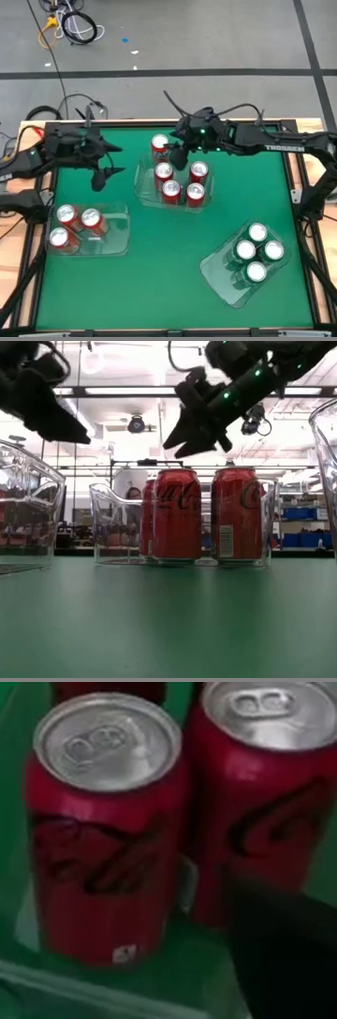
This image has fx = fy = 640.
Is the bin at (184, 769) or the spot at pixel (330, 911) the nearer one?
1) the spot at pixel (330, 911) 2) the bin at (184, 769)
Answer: 1)
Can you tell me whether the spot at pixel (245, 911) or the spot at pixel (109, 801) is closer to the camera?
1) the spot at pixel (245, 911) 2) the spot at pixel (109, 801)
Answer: 1)
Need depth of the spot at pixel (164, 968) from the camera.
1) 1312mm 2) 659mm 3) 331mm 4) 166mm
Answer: 3)
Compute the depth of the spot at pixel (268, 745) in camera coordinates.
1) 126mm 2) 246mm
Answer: 2)
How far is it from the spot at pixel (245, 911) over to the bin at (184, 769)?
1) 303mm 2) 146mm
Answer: 2)
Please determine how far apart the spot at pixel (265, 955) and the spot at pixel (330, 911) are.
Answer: 11mm
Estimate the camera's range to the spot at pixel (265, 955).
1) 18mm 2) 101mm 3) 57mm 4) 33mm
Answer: 2)
